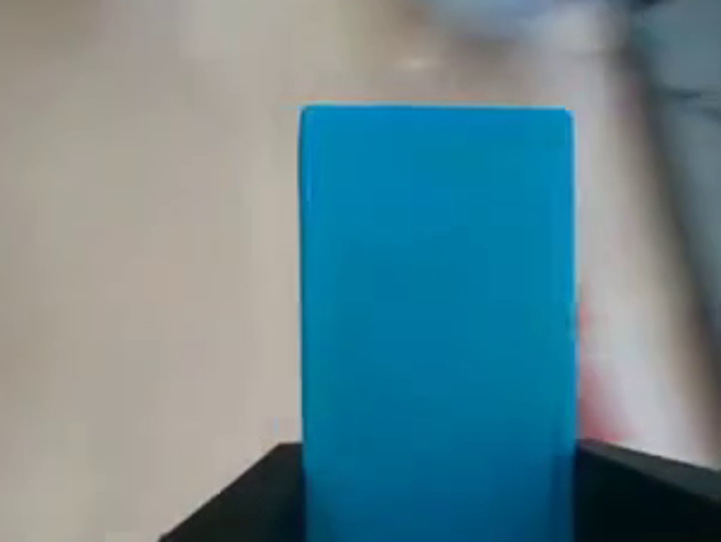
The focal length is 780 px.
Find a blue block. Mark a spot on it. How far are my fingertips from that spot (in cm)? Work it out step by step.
Where the fingertips would meet: at (446, 481), depth ≈ 10.9 cm
Blue block: at (434, 183), depth ≈ 9.8 cm
Ahead = object depth − fingertip depth = 9.8 − 10.9 = -1.1 cm
Right of the fingertips ≈ -0.3 cm
Down from the fingertips ≈ -3.9 cm
Total distance = √(ahead² + right² + down²) = √((-1.1)² + (-0.3)² + (-3.9)²) = 4.1 cm
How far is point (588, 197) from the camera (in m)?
0.494
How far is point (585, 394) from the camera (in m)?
0.430
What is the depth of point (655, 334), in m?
0.483
